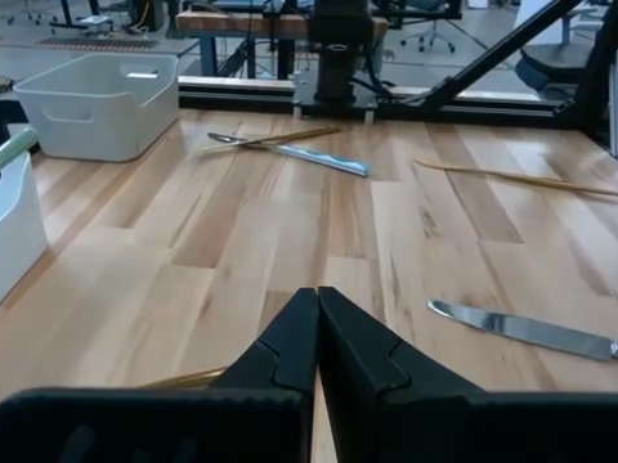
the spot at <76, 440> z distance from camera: 0.03 meters
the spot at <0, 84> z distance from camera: 3.16 meters
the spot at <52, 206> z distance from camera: 0.40 meters
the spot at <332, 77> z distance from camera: 0.62 meters
